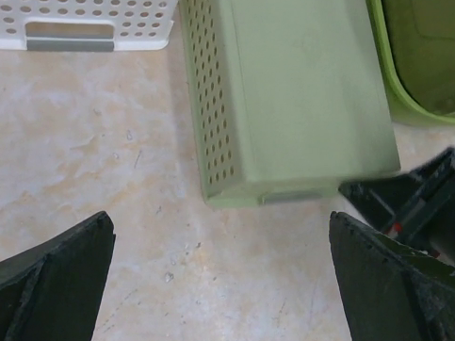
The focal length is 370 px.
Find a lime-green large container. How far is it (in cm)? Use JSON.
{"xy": [291, 108], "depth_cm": 34.9}
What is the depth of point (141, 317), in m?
0.341
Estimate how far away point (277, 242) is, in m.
0.410
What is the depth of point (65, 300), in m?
0.105
